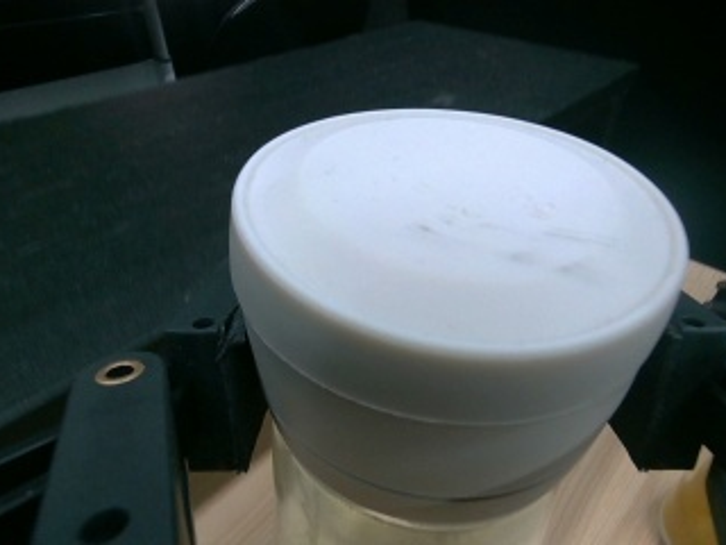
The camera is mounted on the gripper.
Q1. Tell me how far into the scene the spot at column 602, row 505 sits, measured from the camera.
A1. The spot at column 602, row 505 sits about 30.7 cm away.

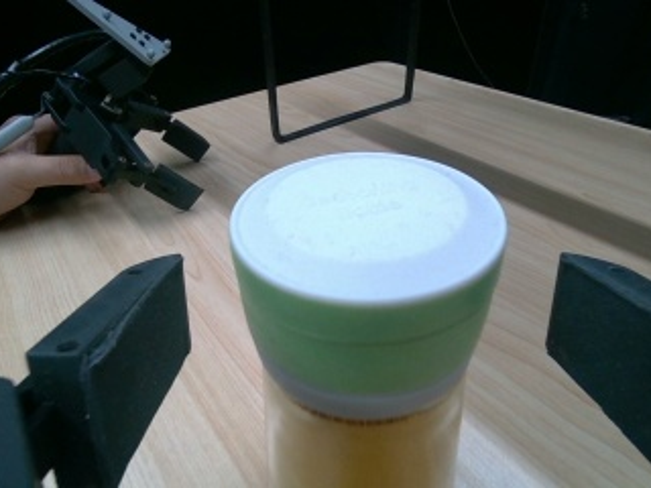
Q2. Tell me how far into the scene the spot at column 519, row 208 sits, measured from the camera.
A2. The spot at column 519, row 208 sits about 36.4 cm away.

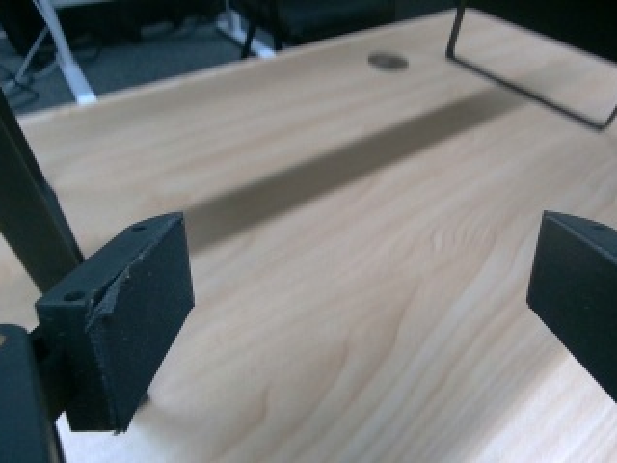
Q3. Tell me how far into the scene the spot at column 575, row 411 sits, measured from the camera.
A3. The spot at column 575, row 411 sits about 21.6 cm away.

